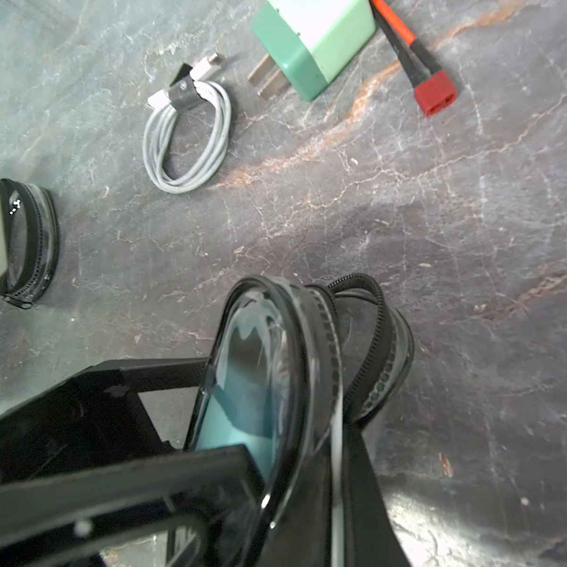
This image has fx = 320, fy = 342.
Seen from the camera, to align the gripper with the black-rimmed pouch, should I move the black-rimmed pouch left or right?
right
Suppose a depth-based mist overlay is applied to the picture. Which of the loose green adapter or the black-rimmed pouch would be hidden less by the mist?
the loose green adapter
To drag a selection box from the center of the loose green adapter to the center of the black-rimmed pouch in top-origin pixel coordinates, would the y displacement be positive or negative?
positive
Gripper's trailing side when heading for the black-rimmed pouch, camera view: left or right?
right
Starting at the red plug in the picture, which direction, left or right, leads horizontally to the loose green adapter?
left
If this photo were turned upside down, which would then appear lower in it: the red plug or the black-rimmed pouch?
the red plug
